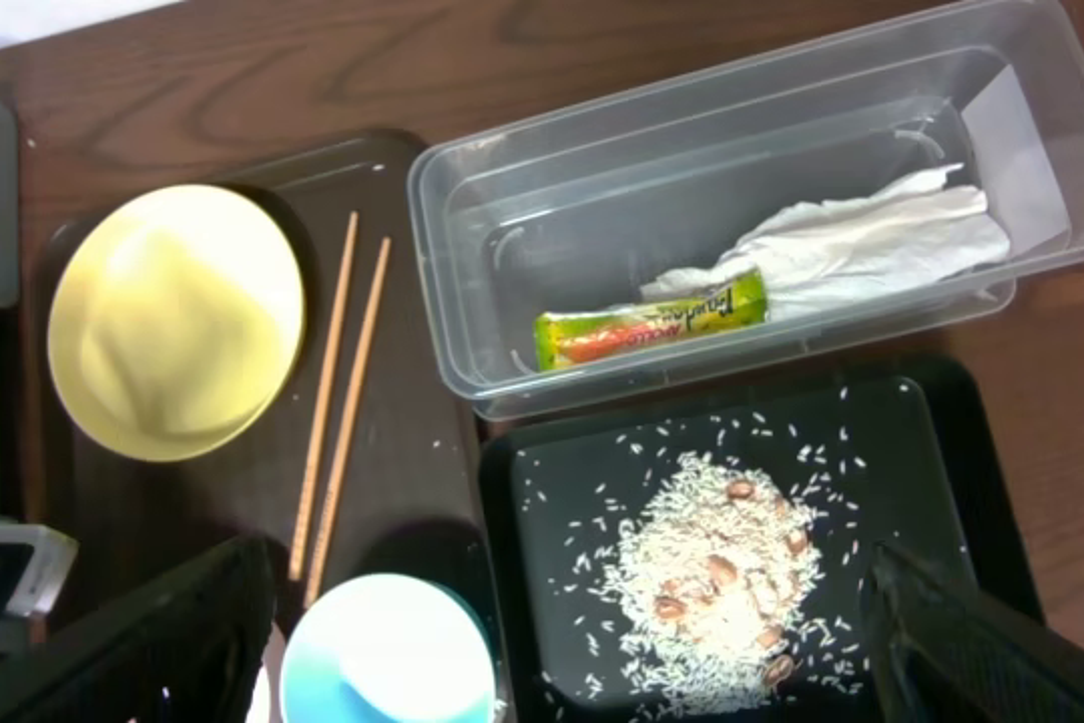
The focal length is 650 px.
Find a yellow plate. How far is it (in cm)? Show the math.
Pixel: (177, 308)
Opposite edges: (113, 449), (239, 196)
Size in the image = sqrt((239 - 113)**2 + (449 - 196)**2) = 283 px
Real size ~ 18.6 cm
Depth = focal length * real size / size in the image = 650 * 18.6 / 283 = 42.7 cm
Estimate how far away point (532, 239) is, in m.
0.42
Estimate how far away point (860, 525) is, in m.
0.36
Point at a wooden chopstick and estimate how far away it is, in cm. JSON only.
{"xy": [384, 260], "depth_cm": 42.9}
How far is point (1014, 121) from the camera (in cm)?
32.9
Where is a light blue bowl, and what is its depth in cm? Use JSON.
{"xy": [388, 661], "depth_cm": 38.2}
